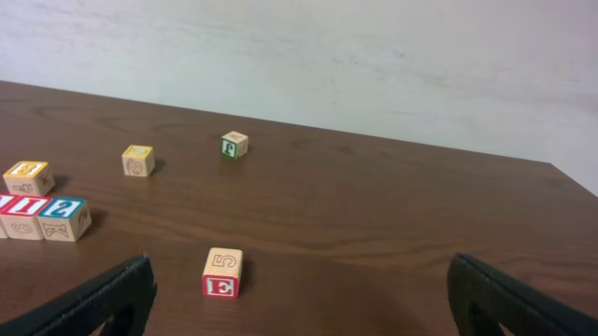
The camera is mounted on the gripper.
Input: Verify: width of the block at <220, 279> > 2 cm?
Output: Yes.
Input: How far off is the block at <220, 279> from whoever took this picture? Roughly is fine. Reply in plain English.
Output: The camera is 25 cm from the block at <220, 279>.
